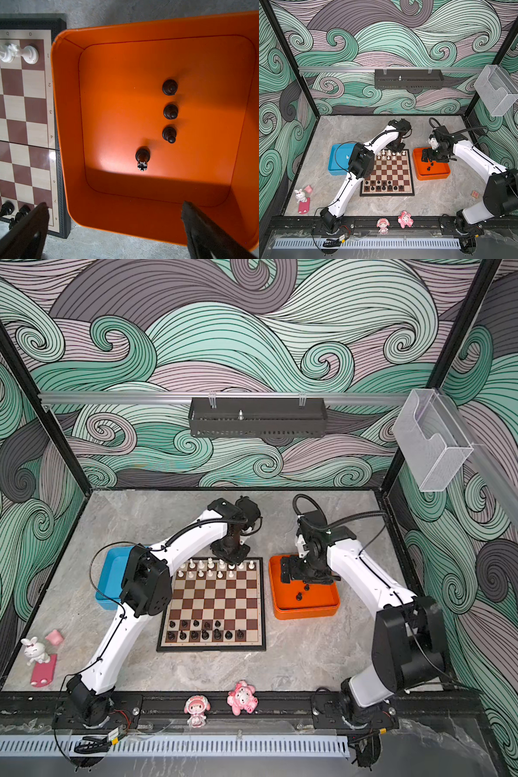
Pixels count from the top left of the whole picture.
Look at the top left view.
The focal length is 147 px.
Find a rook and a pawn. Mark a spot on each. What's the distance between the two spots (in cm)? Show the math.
Rook: pixel (142, 156), depth ~ 17.4 cm
Pawn: pixel (170, 88), depth ~ 15.1 cm
Gap in the image plane ~ 7.4 cm
Depth gap = 17.4 - 15.1 = 2.3 cm
Distance = sqrt(gap in the image plane**2 + depth gap**2) = sqrt(7.4**2 + 2.3**2) = 7.7 cm
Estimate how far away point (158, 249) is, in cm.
22.1
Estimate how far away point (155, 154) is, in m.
0.182
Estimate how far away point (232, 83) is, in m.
0.148
